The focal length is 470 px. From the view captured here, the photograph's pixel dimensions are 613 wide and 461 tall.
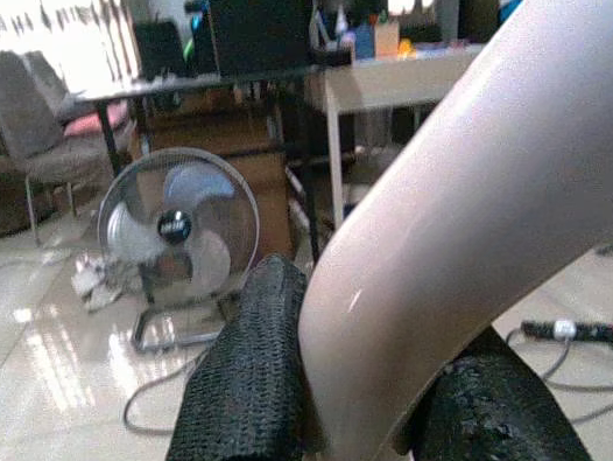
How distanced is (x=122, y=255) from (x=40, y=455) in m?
0.478

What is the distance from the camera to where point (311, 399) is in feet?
0.216

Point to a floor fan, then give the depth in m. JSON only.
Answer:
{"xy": [182, 236], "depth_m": 1.188}

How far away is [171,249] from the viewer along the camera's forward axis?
121.1 cm

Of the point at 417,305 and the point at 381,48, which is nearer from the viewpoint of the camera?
the point at 417,305

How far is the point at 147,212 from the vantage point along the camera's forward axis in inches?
48.25

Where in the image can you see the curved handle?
(479, 202)

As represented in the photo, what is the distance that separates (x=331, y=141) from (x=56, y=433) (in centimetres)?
97.7

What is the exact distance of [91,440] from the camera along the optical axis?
0.986m

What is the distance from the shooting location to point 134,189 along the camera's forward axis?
4.117 ft

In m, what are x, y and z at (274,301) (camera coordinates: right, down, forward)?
(-0.005, 0.011, 0.071)

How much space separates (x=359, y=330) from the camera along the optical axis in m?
0.062

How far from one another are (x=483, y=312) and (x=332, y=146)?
4.265 feet

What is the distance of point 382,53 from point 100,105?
767mm

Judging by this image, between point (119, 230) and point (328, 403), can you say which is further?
point (119, 230)

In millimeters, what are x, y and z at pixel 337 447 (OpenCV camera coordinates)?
(5, 32, 69)

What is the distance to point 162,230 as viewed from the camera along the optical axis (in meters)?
1.183

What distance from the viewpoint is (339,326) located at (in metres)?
0.063
